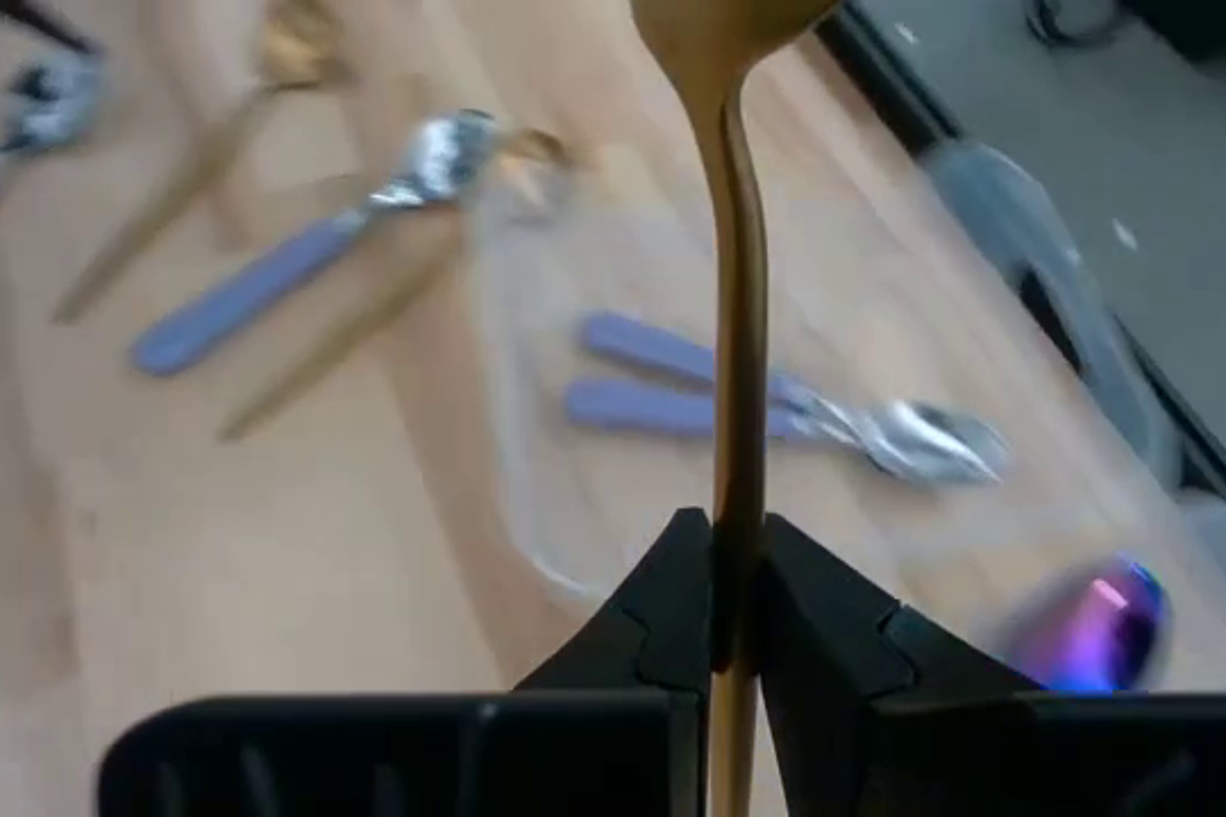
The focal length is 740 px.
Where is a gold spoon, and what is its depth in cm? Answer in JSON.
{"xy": [709, 37], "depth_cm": 8.7}
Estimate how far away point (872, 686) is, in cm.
6.2
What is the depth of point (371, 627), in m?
0.231
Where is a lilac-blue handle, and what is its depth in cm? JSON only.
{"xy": [189, 332], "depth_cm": 26.0}
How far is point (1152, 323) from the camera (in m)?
1.468
